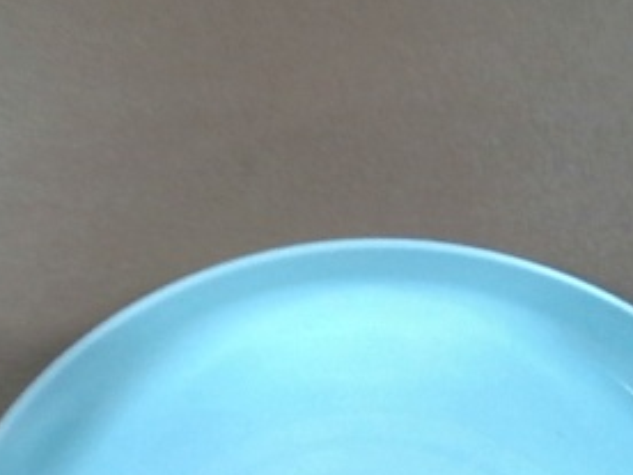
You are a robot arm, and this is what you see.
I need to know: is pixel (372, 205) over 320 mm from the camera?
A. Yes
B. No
B
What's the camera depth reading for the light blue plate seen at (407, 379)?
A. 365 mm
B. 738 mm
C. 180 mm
C
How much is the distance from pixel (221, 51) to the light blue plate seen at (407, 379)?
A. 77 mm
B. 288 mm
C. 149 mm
A
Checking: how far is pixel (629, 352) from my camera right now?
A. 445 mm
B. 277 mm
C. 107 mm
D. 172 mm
D
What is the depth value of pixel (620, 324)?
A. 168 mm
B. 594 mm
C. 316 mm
A
